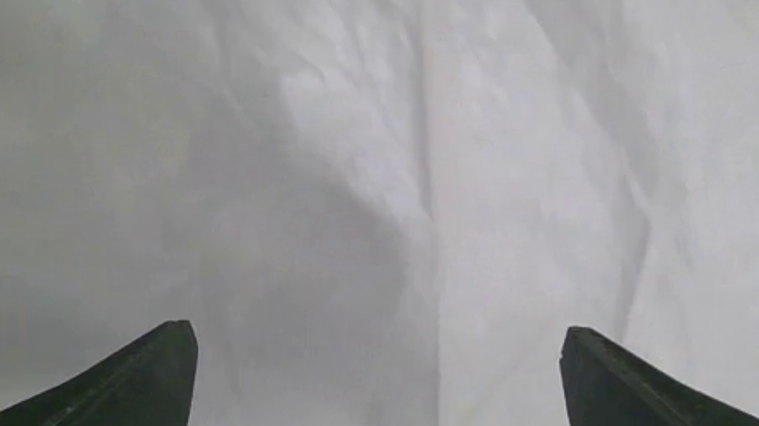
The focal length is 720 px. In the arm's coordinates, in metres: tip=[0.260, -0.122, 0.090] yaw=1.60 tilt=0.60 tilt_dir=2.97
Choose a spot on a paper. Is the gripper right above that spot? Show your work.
Paper: at (387, 103)
Going straight down, the gripper lands at: (349, 231)
Gap right in the picture ≈ 0.011 m
Gap up in the picture ≈ 0.040 m
Picture right, in the arm's axes = (cos(yaw), sin(yaw)) = (cos(1.60), sin(1.60)) = (-0.029, 1.000)
Picture up, in the arm's axes = (-sin(yaw), cos(yaw)) = (-1.000, -0.029)
Move = gap right * picture right + gap up * picture up = 0.011 * (-0.029, 1.000) + 0.040 * (-1.000, -0.029) = (-0.040, 0.010) m
New position = tip + move = (0.260, -0.122) + (-0.040, 0.010) = (0.220, -0.112) m
Distance to move = sqrt((-0.040)^2 + 0.010^2) = 0.041 m
Lined up (within 0.02 m)? 0.041 >= 0.02, so no
